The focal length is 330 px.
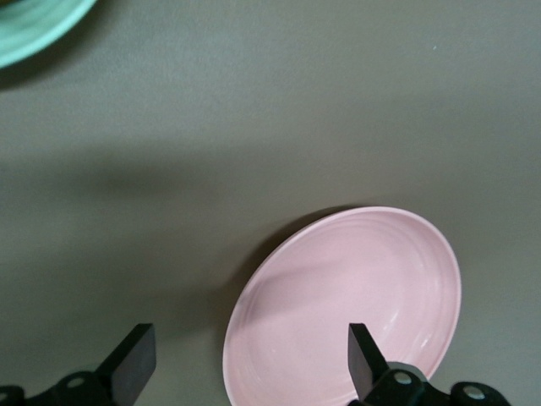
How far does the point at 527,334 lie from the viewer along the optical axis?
14.02 inches

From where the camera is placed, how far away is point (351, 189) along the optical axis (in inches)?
9.37

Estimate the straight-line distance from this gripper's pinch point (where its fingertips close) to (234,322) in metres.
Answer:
0.048

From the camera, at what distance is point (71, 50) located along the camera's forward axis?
0.163 metres

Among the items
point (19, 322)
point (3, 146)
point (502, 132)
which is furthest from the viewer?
point (502, 132)

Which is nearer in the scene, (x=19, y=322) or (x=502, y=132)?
(x=19, y=322)

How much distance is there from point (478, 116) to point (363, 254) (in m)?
0.145

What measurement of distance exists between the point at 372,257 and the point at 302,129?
114 millimetres

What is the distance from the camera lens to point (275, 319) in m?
0.240

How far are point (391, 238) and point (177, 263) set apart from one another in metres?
0.158

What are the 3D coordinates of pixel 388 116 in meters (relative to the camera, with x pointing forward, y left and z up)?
(0.233, -0.082, 0.064)

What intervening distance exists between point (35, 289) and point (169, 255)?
75 mm

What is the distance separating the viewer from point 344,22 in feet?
0.676

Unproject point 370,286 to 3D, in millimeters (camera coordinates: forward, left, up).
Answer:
(262, -78, -64)

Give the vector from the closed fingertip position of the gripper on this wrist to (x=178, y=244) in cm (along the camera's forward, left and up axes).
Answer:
(4.1, 4.9, 3.8)

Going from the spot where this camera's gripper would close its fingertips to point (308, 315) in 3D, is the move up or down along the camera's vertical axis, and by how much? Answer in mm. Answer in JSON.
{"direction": "down", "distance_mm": 20}

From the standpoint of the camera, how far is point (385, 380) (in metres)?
0.104

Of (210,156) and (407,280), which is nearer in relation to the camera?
(210,156)

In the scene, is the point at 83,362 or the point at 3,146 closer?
the point at 3,146

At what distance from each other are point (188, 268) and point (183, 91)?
108 mm

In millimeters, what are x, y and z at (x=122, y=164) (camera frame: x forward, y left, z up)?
(184, 85, 24)

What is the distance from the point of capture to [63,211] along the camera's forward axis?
180mm

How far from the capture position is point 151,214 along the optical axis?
196 millimetres

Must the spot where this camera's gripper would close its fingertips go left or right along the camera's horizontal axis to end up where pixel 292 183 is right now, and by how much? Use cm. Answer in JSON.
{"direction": "right", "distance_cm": 2.3}

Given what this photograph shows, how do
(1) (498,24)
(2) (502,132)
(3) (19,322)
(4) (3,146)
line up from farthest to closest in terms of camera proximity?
(2) (502,132)
(1) (498,24)
(3) (19,322)
(4) (3,146)

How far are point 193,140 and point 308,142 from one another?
7.5 cm

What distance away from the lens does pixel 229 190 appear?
20.8cm
